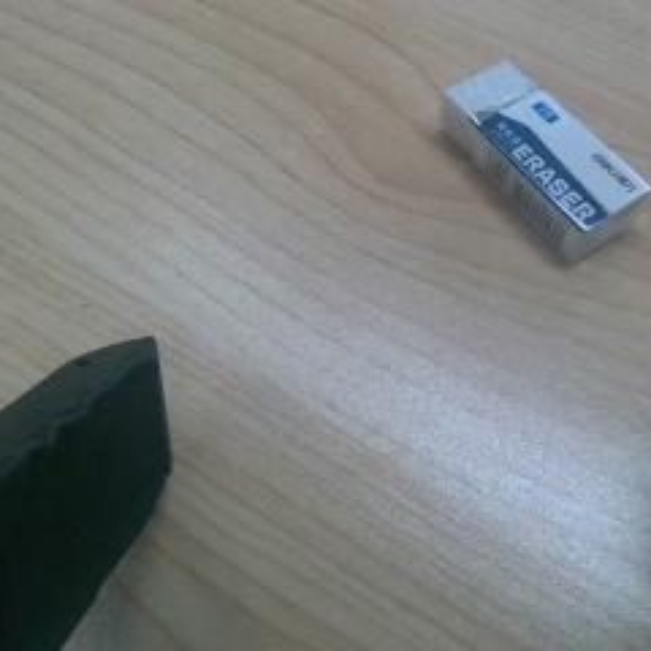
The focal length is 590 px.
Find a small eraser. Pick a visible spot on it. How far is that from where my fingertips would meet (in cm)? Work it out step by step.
Where the fingertips would meet: at (447, 359), depth ≈ 11.2 cm
Small eraser: at (576, 188), depth ≈ 10.9 cm
Ahead = object depth - fingertip depth = 10.9 - 11.2 = -0.3 cm
Right of the fingertips ≈ 2.4 cm
Down from the fingertips ≈ -3.2 cm
Distance = sqrt(ahead^2 + right^2 + down^2) = sqrt((-0.3)^2 + 2.4^2 + (-3.2)^2) = 4.0 cm
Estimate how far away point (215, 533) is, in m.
0.09
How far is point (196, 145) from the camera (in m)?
0.13
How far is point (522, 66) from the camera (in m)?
0.14
